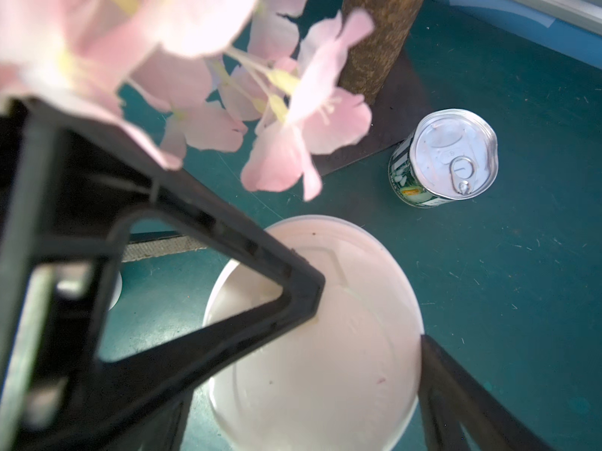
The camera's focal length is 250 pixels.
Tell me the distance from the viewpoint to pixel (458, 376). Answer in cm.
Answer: That's 7.6 cm.
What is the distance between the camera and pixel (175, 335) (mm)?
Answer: 271 mm or so.
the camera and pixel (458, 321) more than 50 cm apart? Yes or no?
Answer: no
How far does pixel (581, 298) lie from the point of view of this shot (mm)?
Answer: It's 263 mm away.
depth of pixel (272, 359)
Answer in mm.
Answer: Estimated at 95 mm.
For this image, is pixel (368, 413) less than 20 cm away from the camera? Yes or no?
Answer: yes
